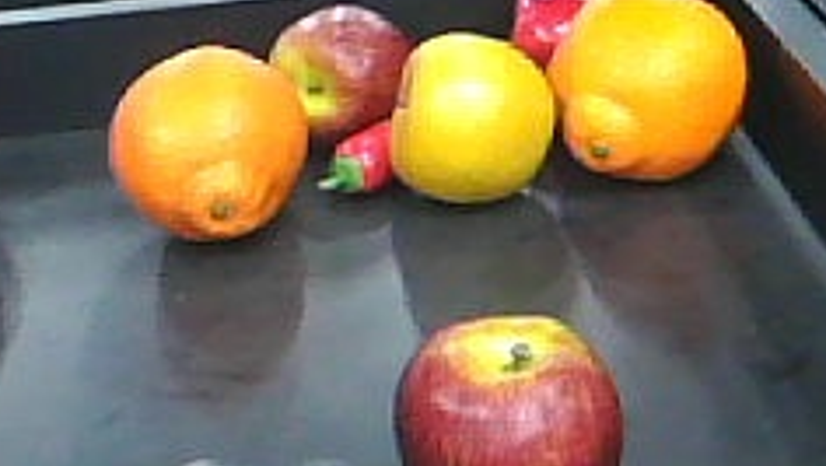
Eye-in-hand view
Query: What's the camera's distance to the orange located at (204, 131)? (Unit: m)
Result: 0.799 m.
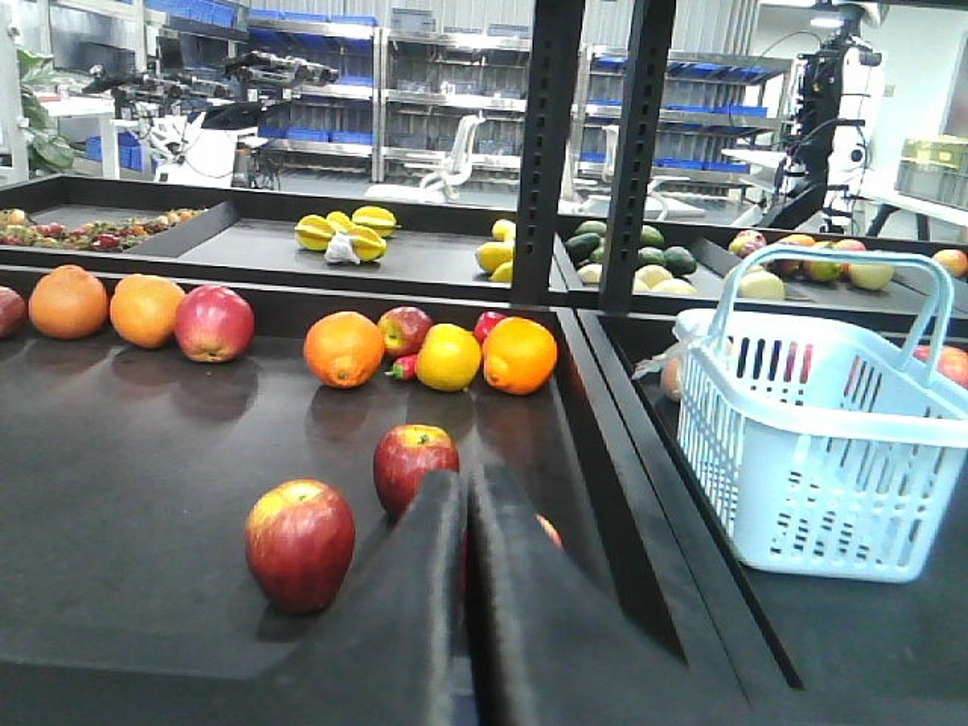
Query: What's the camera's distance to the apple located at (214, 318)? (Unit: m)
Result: 0.918 m.
